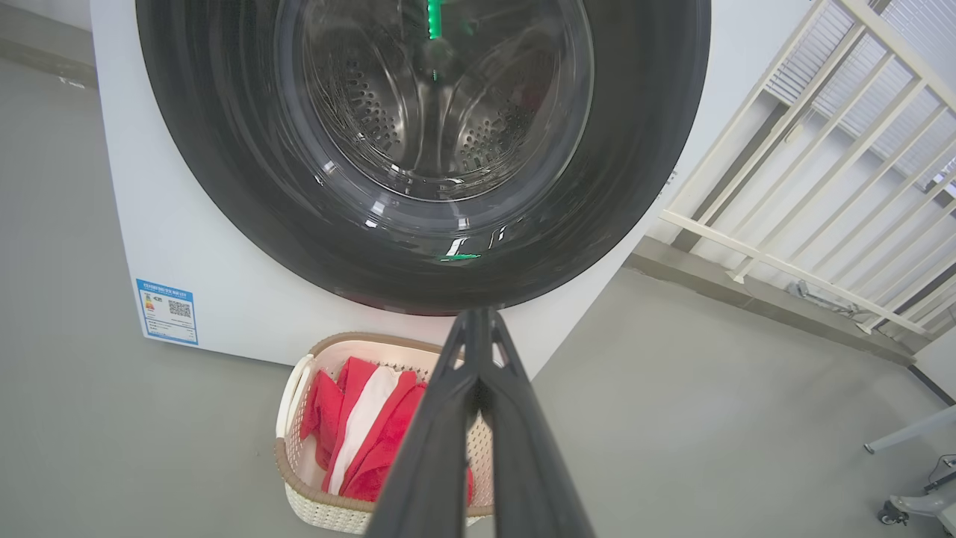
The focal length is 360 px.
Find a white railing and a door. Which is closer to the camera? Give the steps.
White railing: pixel (818, 187), depth ≈ 133.6 cm
Door: pixel (642, 150), depth ≈ 35.6 cm
Depths: 35.6 < 133.6
Answer: door
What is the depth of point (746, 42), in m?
0.335
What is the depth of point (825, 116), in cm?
123.0
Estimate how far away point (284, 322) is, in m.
0.494
